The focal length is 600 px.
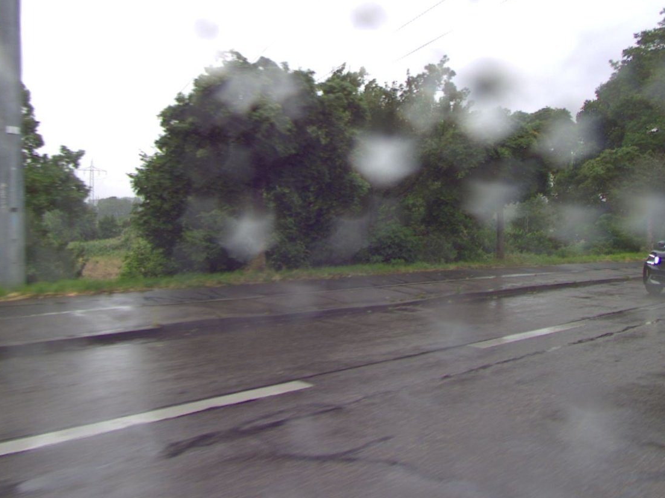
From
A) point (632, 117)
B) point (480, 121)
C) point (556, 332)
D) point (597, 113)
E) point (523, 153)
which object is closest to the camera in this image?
point (556, 332)

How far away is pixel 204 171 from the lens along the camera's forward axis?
1399 cm

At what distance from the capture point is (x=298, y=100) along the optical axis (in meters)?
12.7

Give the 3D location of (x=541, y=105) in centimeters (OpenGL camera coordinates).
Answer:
(679, 454, -2003)

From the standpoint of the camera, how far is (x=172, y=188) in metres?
13.7

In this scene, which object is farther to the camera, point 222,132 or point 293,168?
point 293,168

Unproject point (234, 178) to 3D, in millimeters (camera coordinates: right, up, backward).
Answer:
(-2305, 1594, -13821)

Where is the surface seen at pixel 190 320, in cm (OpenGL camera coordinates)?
(-206, -100, -858)

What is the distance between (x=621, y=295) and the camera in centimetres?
1409

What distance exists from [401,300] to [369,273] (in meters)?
3.79

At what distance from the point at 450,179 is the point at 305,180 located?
7108 millimetres

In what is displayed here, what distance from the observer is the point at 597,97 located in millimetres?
52564

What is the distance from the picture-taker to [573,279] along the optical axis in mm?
16537

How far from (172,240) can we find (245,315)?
11119 mm

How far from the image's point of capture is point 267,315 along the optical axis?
31.4ft

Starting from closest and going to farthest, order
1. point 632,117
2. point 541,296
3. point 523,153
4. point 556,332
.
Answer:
point 556,332 → point 541,296 → point 523,153 → point 632,117

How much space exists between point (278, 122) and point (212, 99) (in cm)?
134

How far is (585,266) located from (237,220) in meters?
11.5

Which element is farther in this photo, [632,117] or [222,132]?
[632,117]

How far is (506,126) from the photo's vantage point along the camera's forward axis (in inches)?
735

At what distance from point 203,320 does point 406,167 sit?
16463mm

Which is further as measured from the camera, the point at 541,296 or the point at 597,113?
the point at 597,113

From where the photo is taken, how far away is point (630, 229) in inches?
1645
